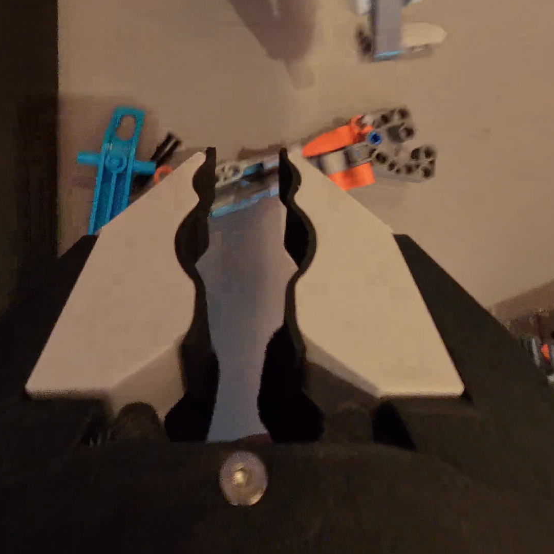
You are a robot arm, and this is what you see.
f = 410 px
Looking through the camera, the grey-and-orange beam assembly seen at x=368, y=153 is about 0.166 m away.
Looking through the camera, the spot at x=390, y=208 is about 0.186 m away.
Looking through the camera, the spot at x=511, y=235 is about 0.203 m away.
